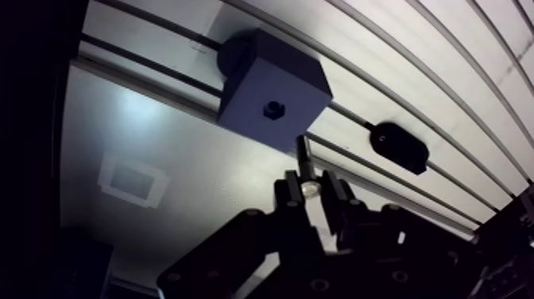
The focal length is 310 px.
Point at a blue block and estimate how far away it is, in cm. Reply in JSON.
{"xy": [276, 95], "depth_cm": 24.9}
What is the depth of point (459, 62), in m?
0.287
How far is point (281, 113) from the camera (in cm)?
26.4
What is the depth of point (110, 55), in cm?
29.2
